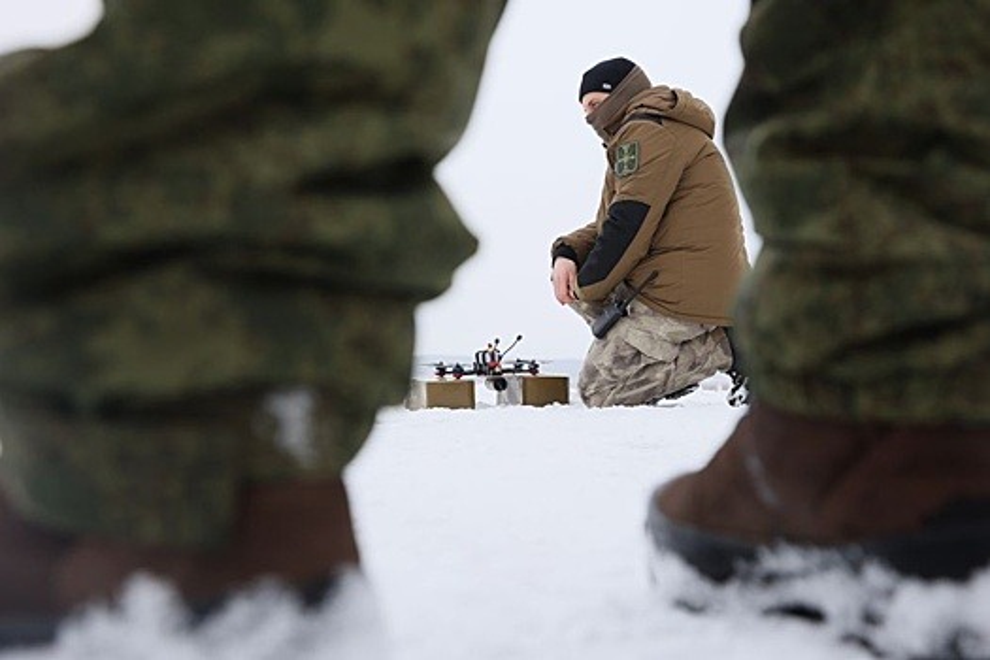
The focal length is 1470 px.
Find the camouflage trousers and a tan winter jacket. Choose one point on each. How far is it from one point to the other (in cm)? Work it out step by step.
Camouflage trousers: at (647, 357), depth: about 482.9 cm
Tan winter jacket: at (664, 214), depth: about 478.4 cm
Offset in the image plane: about 47.0 cm
Depth offset = 482.9 - 478.4 = 4.5 cm
Straight-line distance = sqrt(offset in the image plane^2 + depth offset^2) = sqrt(47.0^2 + 4.5^2) = 47.2 cm
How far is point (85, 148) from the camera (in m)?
2.24
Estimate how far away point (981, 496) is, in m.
2.33
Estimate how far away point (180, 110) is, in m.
2.24
